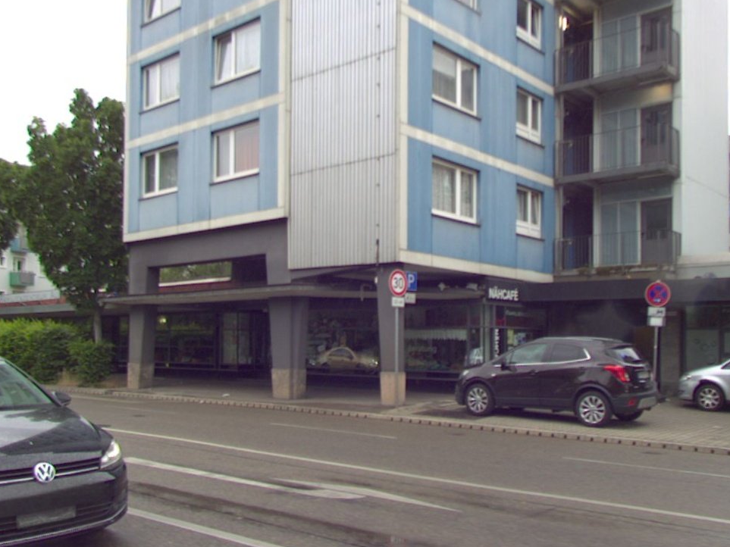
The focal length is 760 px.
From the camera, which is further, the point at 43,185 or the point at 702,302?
the point at 43,185

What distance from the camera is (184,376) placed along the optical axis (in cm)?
2952

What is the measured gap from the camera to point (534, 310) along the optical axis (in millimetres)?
23438

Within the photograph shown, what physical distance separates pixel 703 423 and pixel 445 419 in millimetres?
5125

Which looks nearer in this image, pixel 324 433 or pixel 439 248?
pixel 324 433

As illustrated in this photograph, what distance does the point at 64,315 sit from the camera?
32.7m

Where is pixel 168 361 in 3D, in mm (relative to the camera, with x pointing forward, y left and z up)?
(34772, 9079, -3962)

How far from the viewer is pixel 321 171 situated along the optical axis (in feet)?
62.6

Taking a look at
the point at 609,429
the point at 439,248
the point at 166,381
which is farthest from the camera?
the point at 166,381

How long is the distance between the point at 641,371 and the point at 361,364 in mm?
11043

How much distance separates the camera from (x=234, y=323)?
90.9 ft

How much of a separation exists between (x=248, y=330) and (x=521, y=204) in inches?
437

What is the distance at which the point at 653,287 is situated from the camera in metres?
19.1

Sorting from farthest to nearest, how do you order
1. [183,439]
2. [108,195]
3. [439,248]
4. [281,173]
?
[108,195]
[281,173]
[439,248]
[183,439]

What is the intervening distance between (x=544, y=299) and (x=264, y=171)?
842cm

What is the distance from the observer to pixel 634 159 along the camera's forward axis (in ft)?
75.6

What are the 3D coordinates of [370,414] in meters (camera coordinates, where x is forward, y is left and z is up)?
(16.64, -0.12, -3.05)

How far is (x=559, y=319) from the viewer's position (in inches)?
921

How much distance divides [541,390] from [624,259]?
31.4 ft

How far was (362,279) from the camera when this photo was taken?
72.2 feet

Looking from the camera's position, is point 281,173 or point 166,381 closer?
point 281,173

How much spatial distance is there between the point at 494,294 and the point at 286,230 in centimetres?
576

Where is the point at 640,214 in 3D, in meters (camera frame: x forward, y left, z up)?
(22.73, -8.18, 1.70)
